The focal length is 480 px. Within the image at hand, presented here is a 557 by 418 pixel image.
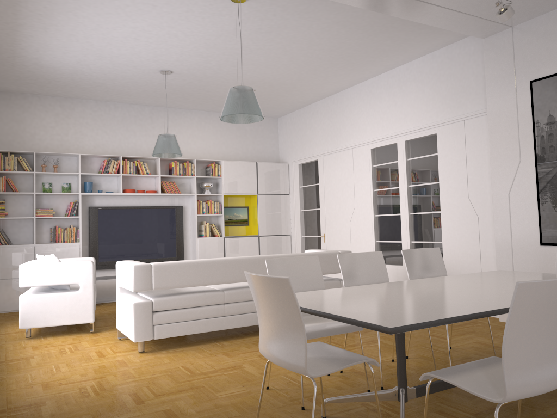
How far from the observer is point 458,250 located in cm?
626

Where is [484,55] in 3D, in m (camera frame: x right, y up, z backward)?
(2.45, 1.70, -5.73)

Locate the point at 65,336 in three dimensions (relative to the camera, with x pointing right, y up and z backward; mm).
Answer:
(-2417, -1562, -5474)

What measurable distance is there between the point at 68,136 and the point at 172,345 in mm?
4922

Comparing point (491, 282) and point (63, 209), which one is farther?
point (63, 209)

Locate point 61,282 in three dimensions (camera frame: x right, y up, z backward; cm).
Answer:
(-247, -95, -549)

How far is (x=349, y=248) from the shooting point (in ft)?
27.0

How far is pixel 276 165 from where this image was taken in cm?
981

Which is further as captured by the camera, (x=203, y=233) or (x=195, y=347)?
(x=203, y=233)

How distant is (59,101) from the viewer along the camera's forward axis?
823 cm

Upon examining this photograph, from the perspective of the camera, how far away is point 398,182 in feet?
23.8

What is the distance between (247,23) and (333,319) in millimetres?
4122

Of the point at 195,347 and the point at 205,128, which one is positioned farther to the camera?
the point at 205,128

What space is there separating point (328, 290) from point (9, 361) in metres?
3.21

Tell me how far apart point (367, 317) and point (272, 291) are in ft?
1.54

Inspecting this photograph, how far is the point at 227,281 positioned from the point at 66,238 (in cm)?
405

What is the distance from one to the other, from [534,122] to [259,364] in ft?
12.6

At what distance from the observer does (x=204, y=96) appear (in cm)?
849

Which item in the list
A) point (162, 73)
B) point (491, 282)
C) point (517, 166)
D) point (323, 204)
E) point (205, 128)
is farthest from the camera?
point (205, 128)

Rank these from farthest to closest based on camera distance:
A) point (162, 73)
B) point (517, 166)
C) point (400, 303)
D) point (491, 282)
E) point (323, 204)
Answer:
point (323, 204) → point (162, 73) → point (517, 166) → point (491, 282) → point (400, 303)

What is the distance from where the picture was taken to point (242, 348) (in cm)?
467

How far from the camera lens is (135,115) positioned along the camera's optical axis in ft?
29.1

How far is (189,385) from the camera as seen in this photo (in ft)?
11.9
